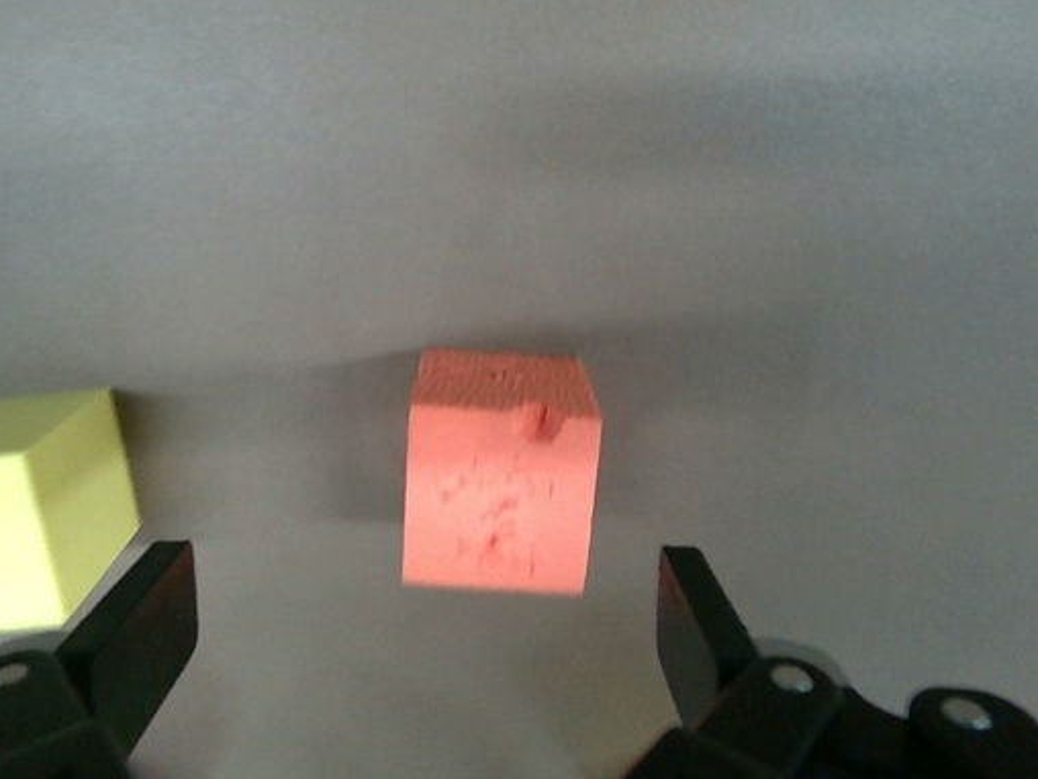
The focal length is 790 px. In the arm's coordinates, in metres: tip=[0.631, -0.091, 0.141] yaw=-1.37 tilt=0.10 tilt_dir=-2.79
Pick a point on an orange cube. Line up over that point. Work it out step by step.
Orange cube: pixel (503, 442)
Spot straight below the gripper: (439, 444)
Error right in the picture: about 0.020 m
Error up in the picture: about 0.000 m
Picture right, in the arm's axes = (cos(yaw), sin(yaw)) = (cos(-1.37), sin(-1.37)) = (0.199, -0.980)
Picture up, in the arm's axes = (-sin(yaw), cos(yaw)) = (0.980, 0.199)
Move = error right * picture right + error up * picture up = 0.020 * (0.199, -0.980) + 0.000 * (0.980, 0.199) = (0.004, -0.020) m
Goal = tip + move = (0.631, -0.091) + (0.004, -0.020) = (0.635, -0.111) m
Distance to move = sqrt(0.004^2 + (-0.020)^2) = 0.02040 m
Already lined up (within 0.02 m)? 0.02040 >= 0.02, so no
